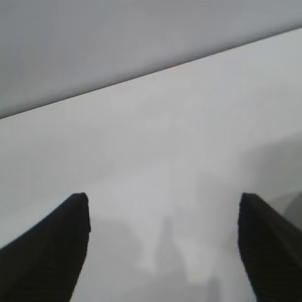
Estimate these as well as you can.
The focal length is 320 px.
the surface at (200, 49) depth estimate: 363 millimeters
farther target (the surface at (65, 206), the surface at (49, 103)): the surface at (49, 103)
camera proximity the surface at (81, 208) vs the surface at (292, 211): the surface at (81, 208)
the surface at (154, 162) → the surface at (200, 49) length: 146 millimeters
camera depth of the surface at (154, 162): 310 millimeters
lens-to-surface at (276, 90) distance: 342 millimeters
